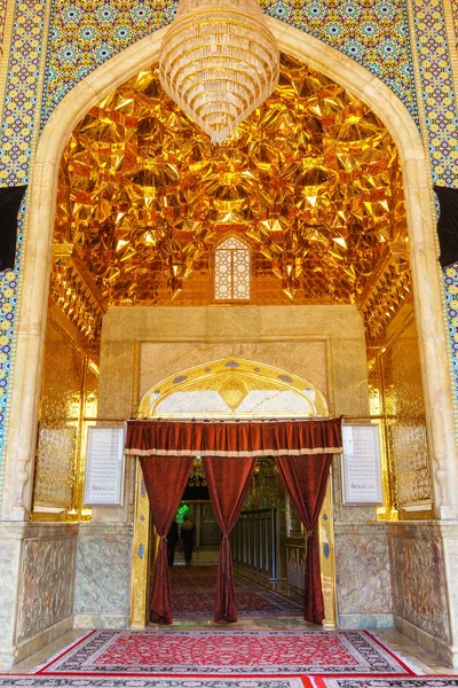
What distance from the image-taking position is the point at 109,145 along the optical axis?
237 inches

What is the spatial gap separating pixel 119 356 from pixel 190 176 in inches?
82.6

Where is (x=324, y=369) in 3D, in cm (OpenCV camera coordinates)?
(106, 29, 721)

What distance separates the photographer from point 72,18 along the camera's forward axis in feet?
17.6

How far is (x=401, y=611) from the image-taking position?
234 inches

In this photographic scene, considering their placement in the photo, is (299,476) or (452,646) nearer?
(452,646)

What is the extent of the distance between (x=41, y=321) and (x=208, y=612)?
405 centimetres

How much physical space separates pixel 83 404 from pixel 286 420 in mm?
2190

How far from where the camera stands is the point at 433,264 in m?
4.72

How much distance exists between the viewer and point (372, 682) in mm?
4086

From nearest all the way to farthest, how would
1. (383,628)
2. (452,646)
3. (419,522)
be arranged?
(452,646), (419,522), (383,628)

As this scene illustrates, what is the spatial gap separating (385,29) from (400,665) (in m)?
4.86

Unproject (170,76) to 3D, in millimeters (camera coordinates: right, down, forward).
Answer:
(-350, -1585, 3859)

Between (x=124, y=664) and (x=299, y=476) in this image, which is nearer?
(x=124, y=664)

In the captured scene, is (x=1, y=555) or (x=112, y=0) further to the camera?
(x=112, y=0)

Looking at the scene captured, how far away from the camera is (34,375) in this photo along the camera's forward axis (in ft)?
14.9

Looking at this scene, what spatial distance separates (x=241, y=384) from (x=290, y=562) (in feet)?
9.88

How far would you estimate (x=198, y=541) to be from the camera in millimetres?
14539

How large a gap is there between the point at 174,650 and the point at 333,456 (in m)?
2.61

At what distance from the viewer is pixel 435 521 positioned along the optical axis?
434cm

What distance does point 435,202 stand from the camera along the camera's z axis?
15.9 feet

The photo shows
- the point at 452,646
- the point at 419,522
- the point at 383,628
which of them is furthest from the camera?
the point at 383,628

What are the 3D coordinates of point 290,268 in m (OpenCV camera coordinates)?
(0.71, -0.86, 7.50)
